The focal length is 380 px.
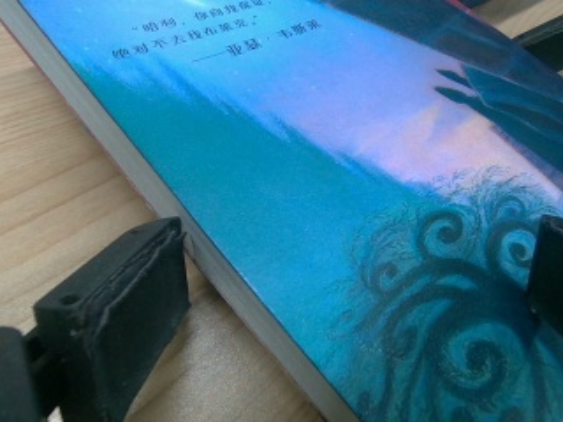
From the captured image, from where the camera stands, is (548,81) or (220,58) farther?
(548,81)

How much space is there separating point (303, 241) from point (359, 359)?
0.026 meters

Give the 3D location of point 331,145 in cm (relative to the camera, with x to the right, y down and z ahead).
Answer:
(1.3, -1.7, 9.7)

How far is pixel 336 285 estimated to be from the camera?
79 millimetres

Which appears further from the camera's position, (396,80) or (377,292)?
(396,80)

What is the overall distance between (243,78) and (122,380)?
0.249 feet

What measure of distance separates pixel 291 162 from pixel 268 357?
5.7 cm

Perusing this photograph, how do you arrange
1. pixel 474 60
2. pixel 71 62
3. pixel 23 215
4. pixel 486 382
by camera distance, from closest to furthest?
pixel 486 382, pixel 71 62, pixel 23 215, pixel 474 60

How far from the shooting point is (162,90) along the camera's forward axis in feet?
0.315

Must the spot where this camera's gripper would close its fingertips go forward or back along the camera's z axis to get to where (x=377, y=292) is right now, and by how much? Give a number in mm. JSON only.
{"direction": "back", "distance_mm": 33}

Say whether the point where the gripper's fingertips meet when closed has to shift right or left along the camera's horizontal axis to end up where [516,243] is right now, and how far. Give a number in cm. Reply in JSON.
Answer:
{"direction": "right", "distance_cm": 4.1}

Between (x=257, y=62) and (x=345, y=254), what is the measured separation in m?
0.060

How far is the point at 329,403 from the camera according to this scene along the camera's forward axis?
7.4 cm

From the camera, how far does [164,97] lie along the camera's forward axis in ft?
0.312

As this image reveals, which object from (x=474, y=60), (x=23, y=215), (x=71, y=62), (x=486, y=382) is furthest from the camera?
(x=474, y=60)

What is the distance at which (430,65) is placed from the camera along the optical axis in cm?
13.3

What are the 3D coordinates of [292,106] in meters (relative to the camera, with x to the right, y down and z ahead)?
(0.003, -0.028, 0.102)

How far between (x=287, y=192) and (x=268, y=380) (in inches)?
2.20

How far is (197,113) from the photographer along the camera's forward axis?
3.72 inches

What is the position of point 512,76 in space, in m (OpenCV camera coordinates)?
(0.094, -0.055, 0.147)

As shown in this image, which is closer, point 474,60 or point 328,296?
point 328,296

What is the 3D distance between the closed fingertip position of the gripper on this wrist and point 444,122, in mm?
46

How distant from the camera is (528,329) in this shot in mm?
82

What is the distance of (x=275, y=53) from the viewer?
0.369ft

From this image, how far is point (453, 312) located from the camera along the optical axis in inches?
3.16

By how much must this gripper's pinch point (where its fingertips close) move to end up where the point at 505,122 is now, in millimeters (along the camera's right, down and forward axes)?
(57, -38, 12)

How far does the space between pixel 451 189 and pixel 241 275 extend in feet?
0.196
